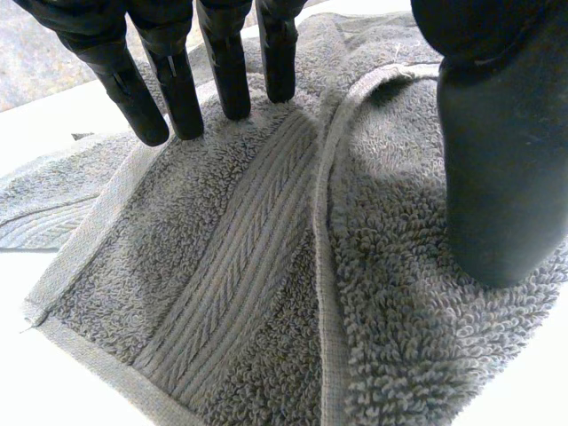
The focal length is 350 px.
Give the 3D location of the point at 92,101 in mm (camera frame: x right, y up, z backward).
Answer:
(-301, 179, -542)

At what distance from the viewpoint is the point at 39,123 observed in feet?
1.685

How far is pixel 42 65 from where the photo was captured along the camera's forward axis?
60.4cm

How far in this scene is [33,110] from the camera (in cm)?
57.7

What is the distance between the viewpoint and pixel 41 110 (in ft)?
1.857

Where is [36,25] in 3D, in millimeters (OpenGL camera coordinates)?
(-413, 318, -575)

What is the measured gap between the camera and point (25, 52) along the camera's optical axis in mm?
588

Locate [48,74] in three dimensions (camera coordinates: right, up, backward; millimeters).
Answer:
(-421, 251, -615)

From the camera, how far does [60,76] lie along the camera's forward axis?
2.039ft

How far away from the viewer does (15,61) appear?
59.0 cm

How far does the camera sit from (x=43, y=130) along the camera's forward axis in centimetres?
48.9

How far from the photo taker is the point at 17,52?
584mm
